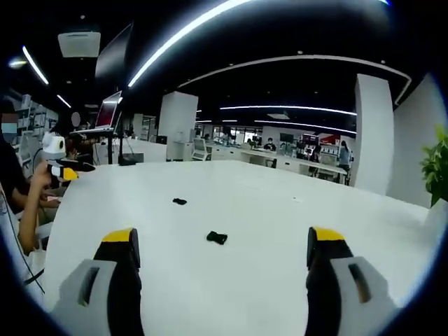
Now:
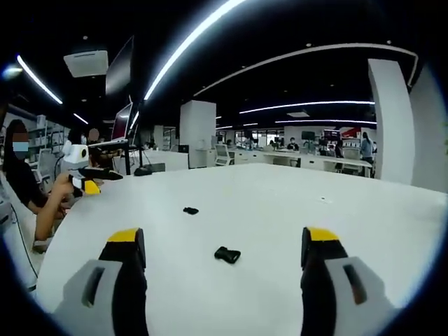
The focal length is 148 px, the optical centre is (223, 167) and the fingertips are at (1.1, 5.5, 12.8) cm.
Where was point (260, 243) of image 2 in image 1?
[242, 232]
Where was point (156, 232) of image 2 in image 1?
[147, 222]
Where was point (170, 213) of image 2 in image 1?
[159, 203]
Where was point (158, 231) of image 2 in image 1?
[149, 220]
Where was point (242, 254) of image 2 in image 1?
[228, 240]
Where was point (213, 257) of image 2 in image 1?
[204, 241]
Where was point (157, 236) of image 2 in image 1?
[148, 225]
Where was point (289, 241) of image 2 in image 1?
[272, 236]
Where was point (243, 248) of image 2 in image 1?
[228, 235]
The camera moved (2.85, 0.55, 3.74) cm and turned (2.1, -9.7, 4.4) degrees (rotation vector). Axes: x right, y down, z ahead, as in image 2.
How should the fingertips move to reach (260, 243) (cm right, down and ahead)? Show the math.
In image 1: (242, 232)
Lens distortion: too large to triangulate
Estimated depth ≈ 19.1 cm
Right of the camera ≈ 5.3 cm
Down from the camera ≈ 11.3 cm
From the fingertips = (right, down, depth) - fingertips = (5.3, 11.3, 19.1) - (1.1, 5.5, 12.8) = (4.2, 5.8, 6.3) cm
Is that point where the fingertips would close? no
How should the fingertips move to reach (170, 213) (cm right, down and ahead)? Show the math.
In image 1: (159, 203)
Lens distortion: small
Corrected for the turn = (159, 203) rotated by (-2.1, 9.7, -4.4) degrees = (189, 210)
Parallax in x = 189 - 170 = 19 px
Pixels from centre = 189 - 223 = -34 px
Depth = (focal length × move right - pixels from centre × move ahead) / parallax = (148 × 2.85 - (-34) × 3.74) / 19 = (421.8 - (-127.16)) / 19 = 548.96 / 19 = 28.9 cm
Right of the camera ≈ -11.3 cm
Down from the camera ≈ 9.9 cm
From the fingertips = (right, down, depth) - fingertips = (-11.3, 9.9, 28.9) - (1.1, 5.5, 12.8) = (-12.4, 4.4, 16.1) cm
Is that point where the fingertips would close? no
